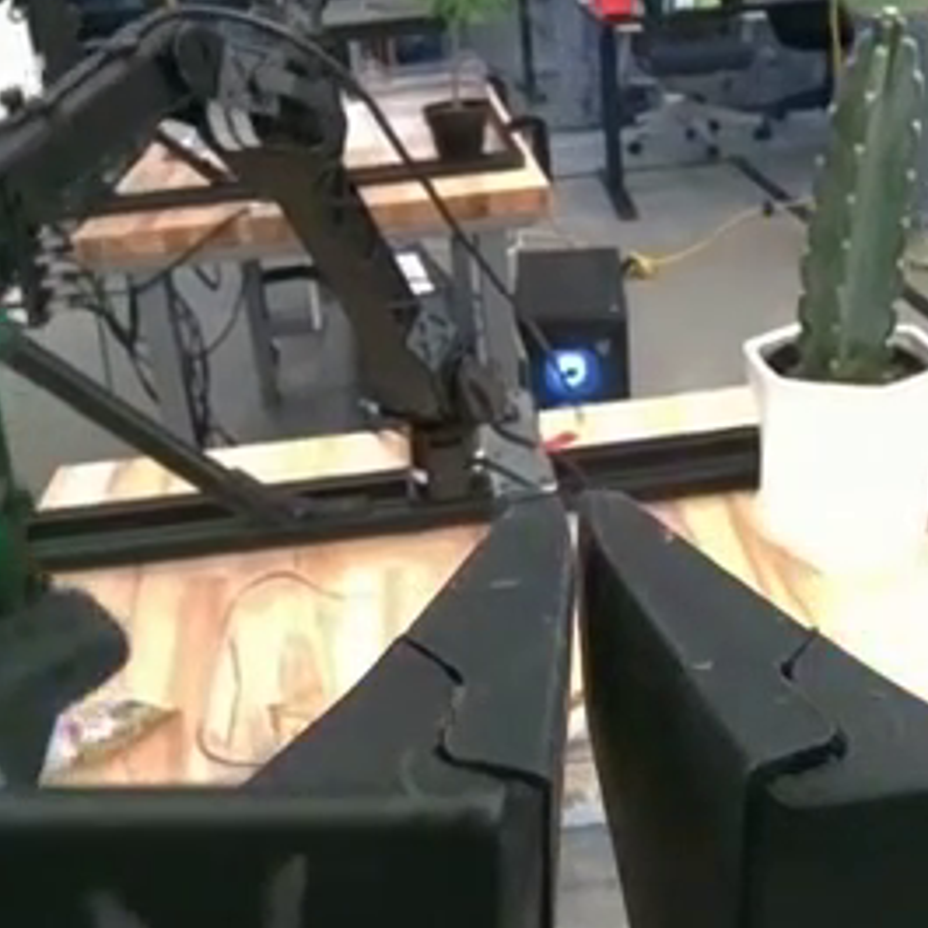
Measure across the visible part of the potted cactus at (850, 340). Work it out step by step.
True span ≈ 30.8 cm
Opposite edges: (834, 117), (867, 568)
Span in the image = √((867 - 834)² + (568 - 117)²) = 452 px
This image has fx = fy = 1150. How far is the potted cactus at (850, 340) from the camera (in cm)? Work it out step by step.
Distance from the camera = focal length × true span / span in the image = 1150 × 30.8 / 452 = 78.4 cm
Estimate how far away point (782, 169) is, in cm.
499.0
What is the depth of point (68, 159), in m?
0.531
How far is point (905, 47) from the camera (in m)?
0.687
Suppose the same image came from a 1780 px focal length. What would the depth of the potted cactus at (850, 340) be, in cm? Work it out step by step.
Distance from the camera = focal length × true span / span in the image = 1780 × 30.8 / 452 = 121.3 cm
